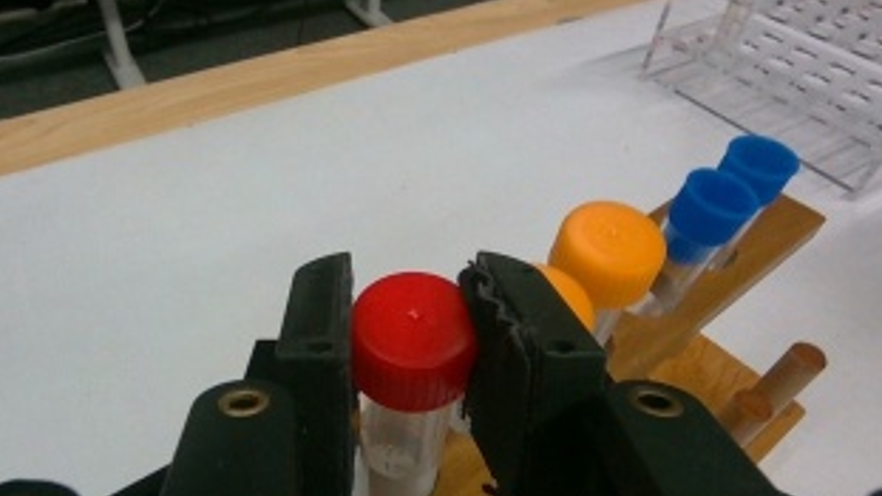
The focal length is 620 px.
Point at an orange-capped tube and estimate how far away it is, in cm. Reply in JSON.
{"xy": [611, 250], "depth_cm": 11.9}
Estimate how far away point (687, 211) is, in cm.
14.0
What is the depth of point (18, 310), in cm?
27.0
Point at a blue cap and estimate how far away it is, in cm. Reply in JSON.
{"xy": [758, 160], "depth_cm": 15.1}
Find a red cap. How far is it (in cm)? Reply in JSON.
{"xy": [409, 321], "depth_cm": 8.8}
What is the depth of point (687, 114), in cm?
39.2
